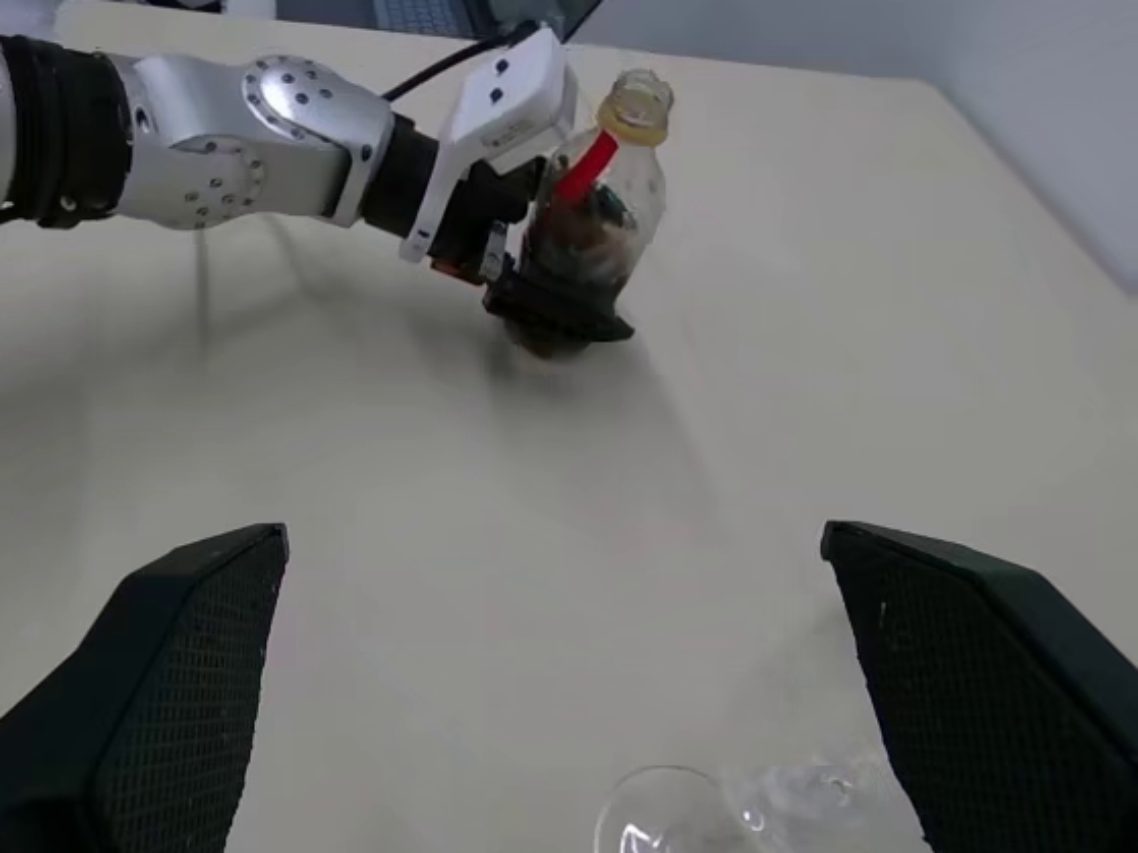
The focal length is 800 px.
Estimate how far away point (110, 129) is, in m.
0.299
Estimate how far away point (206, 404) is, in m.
0.386
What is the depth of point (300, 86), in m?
0.337
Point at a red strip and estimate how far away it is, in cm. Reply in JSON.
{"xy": [589, 167], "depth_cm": 34.8}
